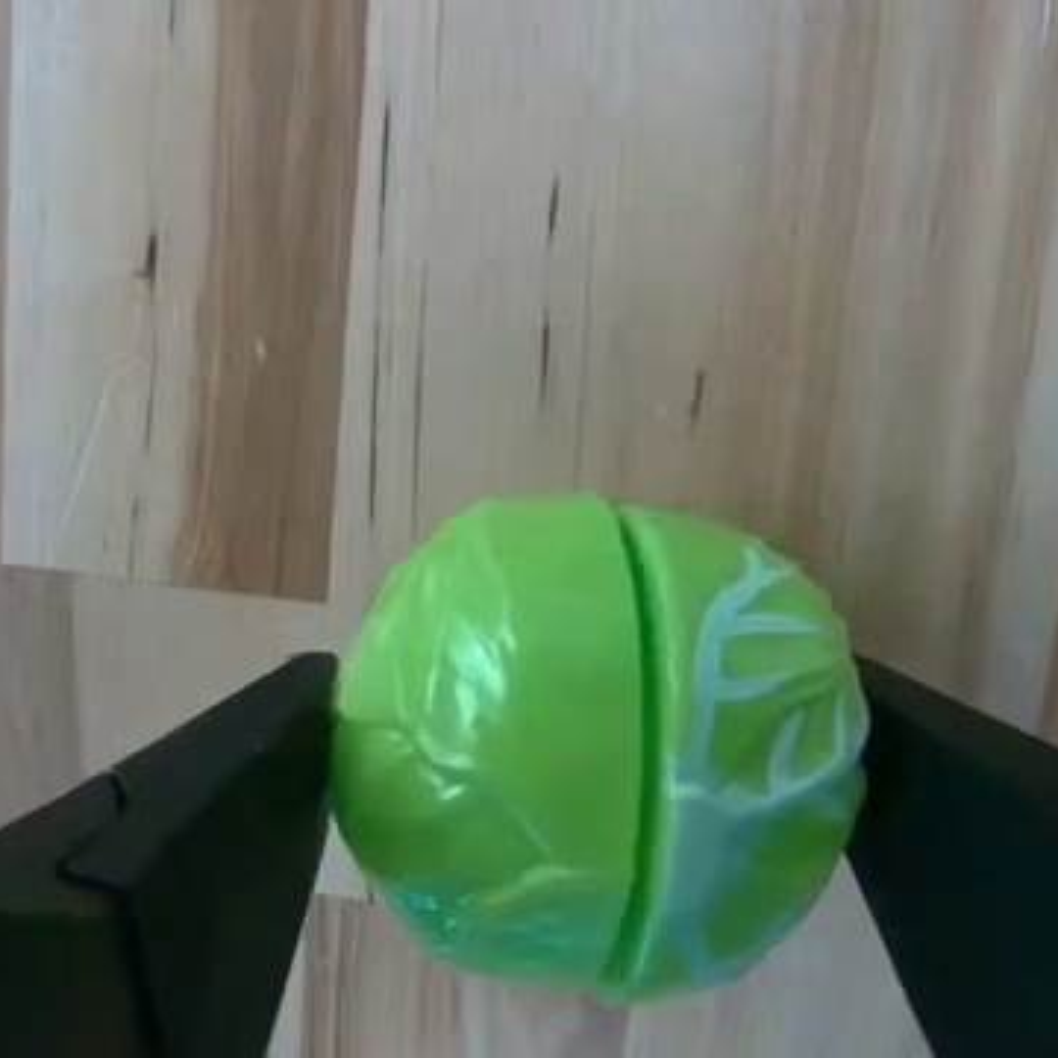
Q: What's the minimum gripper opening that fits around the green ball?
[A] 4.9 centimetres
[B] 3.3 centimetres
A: [A] 4.9 centimetres
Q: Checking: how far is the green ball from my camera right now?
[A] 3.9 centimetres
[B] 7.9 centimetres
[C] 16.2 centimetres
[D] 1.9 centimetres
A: [B] 7.9 centimetres
